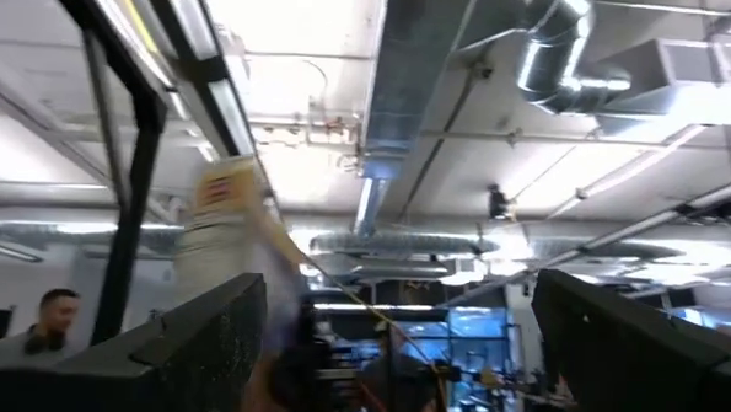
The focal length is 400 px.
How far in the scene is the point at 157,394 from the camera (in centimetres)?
6.0

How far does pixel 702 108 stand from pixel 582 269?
332.2 centimetres

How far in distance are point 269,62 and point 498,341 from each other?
4.168 m

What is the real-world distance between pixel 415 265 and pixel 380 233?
0.775 m

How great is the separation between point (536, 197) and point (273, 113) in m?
3.033

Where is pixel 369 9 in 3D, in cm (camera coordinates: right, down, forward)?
(2.1, -110.2, 224.1)

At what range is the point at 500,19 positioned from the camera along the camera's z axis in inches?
67.51

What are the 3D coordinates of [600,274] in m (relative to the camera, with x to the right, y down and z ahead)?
(2.980, 0.873, 4.995)

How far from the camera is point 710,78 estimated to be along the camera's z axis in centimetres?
204.6

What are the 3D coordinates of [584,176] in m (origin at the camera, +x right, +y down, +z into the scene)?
(2.210, -0.298, 3.996)

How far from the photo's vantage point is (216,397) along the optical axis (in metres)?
0.077

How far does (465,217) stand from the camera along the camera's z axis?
5059mm

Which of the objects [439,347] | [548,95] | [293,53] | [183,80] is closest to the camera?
[183,80]

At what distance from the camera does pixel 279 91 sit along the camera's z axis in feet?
9.581

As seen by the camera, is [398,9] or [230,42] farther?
[230,42]

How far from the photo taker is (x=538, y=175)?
401.3cm

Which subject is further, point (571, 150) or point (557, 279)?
point (571, 150)

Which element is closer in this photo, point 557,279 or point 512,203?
point 557,279

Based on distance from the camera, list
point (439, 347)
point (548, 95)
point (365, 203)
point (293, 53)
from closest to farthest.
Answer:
point (548, 95)
point (293, 53)
point (365, 203)
point (439, 347)

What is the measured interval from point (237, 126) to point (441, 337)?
4.146 metres

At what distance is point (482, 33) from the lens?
1831mm

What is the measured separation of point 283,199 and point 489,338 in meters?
3.061

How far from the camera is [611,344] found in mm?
74
